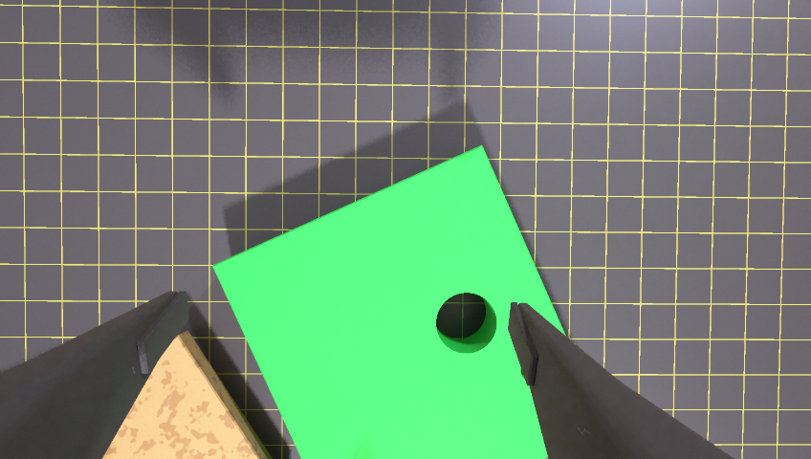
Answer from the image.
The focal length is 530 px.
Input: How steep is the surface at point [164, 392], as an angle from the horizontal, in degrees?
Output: 10°
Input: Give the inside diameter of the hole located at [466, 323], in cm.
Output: 1.9 cm
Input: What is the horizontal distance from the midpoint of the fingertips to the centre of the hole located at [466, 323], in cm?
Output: 3.5 cm
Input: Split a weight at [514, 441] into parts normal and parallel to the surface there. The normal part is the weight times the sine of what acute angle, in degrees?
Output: 90°
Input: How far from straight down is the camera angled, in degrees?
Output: 2°
